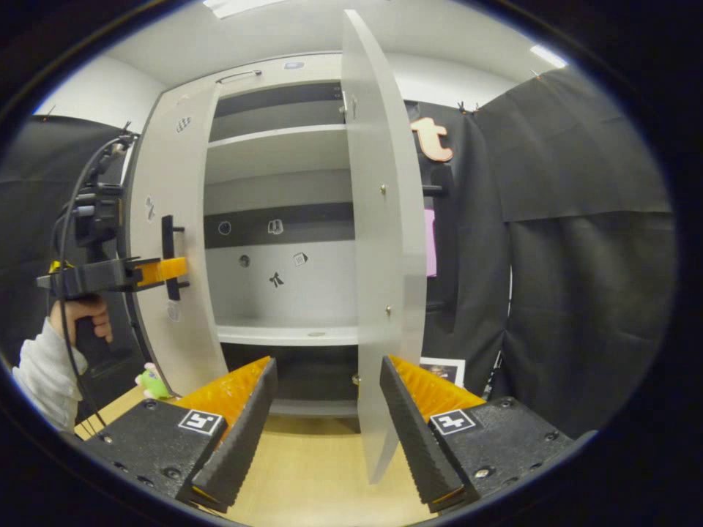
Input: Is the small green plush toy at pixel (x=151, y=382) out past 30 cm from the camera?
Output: Yes.
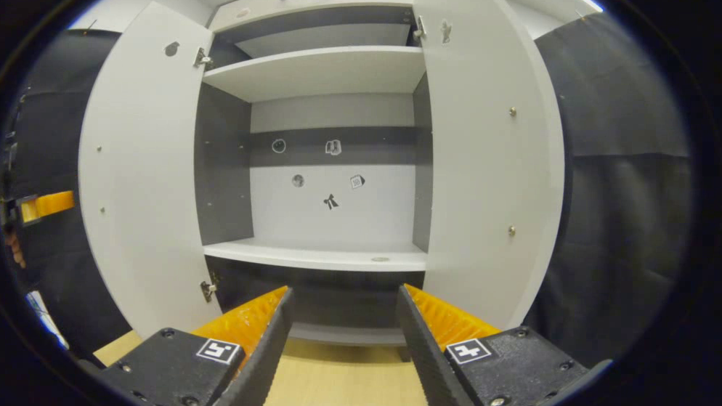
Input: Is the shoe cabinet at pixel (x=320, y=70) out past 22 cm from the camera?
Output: Yes.
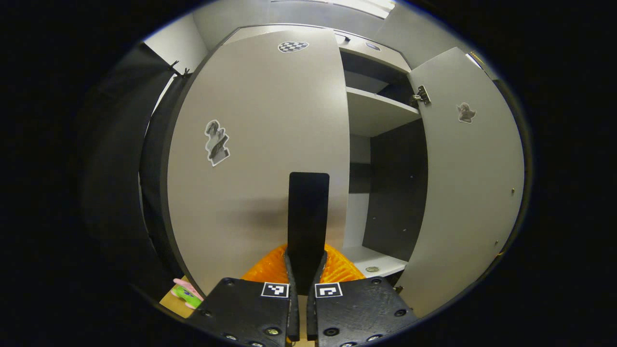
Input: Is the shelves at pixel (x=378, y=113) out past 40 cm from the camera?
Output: No.
